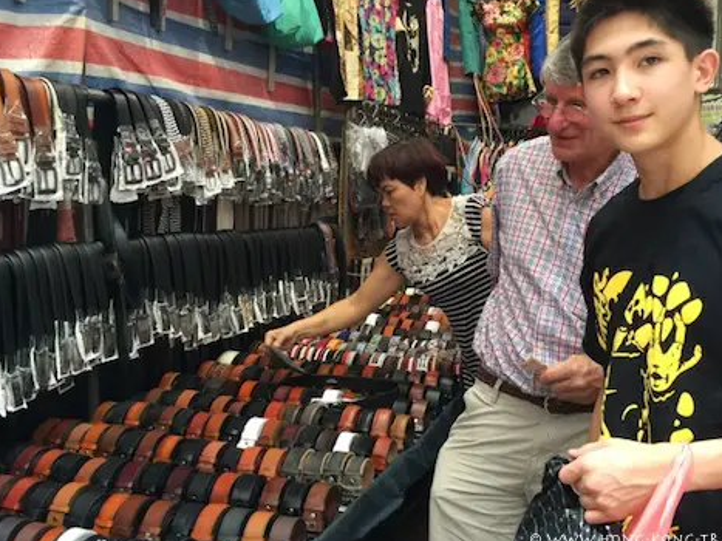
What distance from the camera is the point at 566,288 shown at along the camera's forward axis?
1.59m

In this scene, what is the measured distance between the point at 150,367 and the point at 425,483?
997 mm

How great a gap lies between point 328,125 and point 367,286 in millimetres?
1620

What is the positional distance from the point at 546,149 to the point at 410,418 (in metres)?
0.88

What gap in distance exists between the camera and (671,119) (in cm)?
87

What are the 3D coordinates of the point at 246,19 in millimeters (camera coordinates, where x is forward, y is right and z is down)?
(2691, -424, -933)

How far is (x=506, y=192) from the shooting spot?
1.79 meters

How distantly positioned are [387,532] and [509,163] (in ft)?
3.57

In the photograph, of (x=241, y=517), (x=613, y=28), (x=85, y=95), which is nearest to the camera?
(x=613, y=28)

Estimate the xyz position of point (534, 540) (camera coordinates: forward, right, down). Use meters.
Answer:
(0.99, 0.24, 0.37)

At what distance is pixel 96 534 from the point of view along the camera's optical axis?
1438mm

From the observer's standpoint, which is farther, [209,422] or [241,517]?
[209,422]

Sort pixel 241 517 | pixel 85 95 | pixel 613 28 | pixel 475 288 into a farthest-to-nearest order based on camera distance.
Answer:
pixel 475 288
pixel 85 95
pixel 241 517
pixel 613 28

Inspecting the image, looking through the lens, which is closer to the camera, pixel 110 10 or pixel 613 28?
pixel 613 28

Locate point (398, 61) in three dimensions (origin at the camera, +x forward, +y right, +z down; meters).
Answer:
(4.13, 0.21, -1.20)

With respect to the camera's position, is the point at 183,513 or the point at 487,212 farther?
the point at 487,212

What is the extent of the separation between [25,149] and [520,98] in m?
4.36

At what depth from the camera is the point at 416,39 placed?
435 centimetres

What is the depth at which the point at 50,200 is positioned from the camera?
1.72 m

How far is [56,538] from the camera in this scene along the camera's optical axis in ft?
4.57

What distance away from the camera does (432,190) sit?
232 cm

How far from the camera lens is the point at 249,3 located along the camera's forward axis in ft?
8.56

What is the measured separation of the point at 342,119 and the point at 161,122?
184 centimetres
